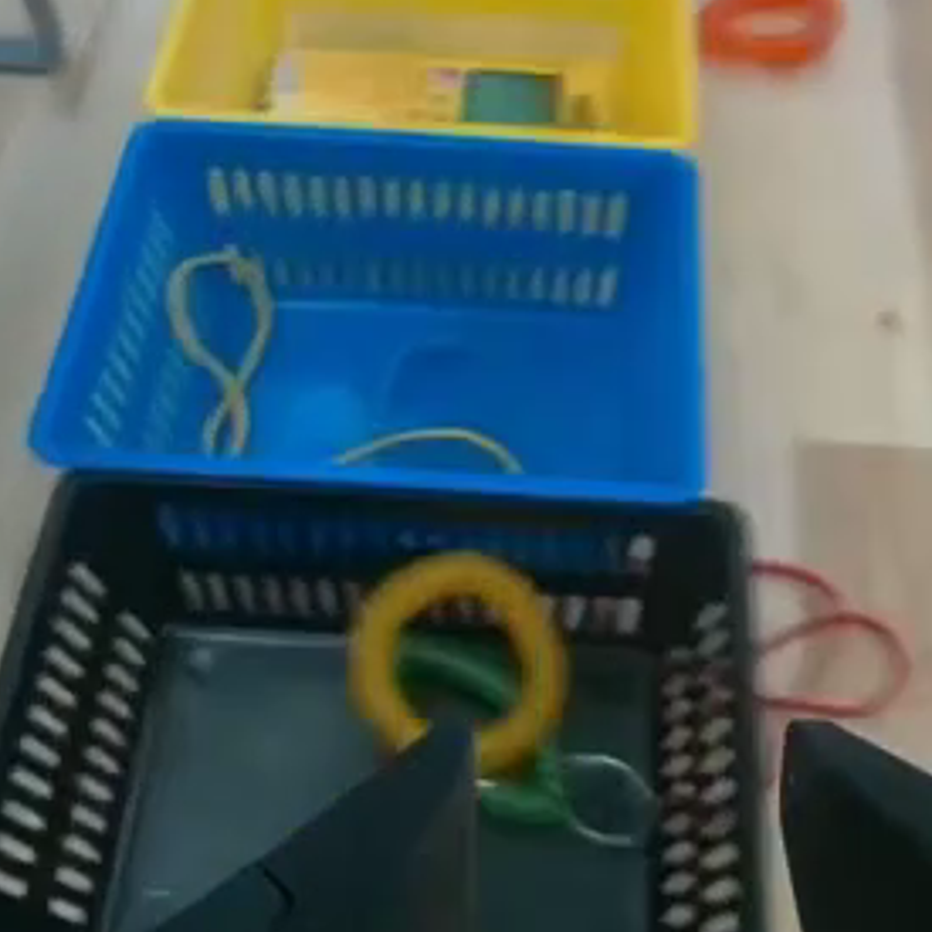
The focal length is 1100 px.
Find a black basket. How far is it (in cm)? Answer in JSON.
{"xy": [171, 737], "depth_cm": 27.1}
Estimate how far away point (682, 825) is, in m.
0.246
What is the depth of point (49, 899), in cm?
22.9
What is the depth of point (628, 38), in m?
0.379
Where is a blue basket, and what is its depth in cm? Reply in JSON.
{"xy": [479, 262], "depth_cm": 32.7}
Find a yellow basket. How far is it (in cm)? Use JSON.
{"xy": [381, 22], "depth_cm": 38.3}
